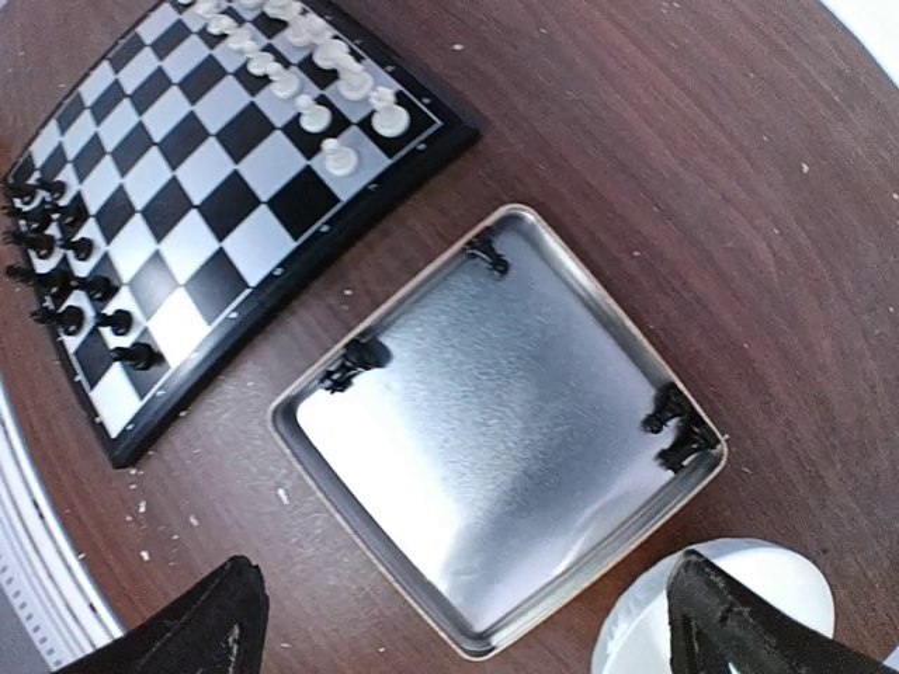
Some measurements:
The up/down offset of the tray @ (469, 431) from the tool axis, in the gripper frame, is 47mm down.
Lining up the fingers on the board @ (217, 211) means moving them 133mm left and 55mm up.
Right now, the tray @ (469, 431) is 135mm from the gripper tips.
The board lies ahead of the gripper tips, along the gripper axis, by 176mm.
